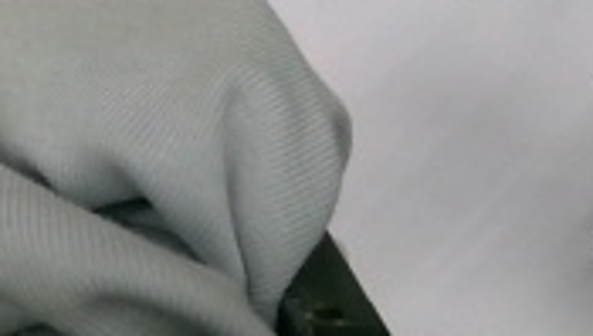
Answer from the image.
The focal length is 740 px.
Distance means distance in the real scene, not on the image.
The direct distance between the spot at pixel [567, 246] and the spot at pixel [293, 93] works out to 0.435 metres.
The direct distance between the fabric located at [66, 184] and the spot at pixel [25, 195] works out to 0.006 metres.
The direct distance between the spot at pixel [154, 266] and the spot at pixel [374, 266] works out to 0.386 metres.
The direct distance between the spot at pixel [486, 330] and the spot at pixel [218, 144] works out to 0.405 metres.
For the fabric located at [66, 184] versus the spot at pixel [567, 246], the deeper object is the spot at pixel [567, 246].
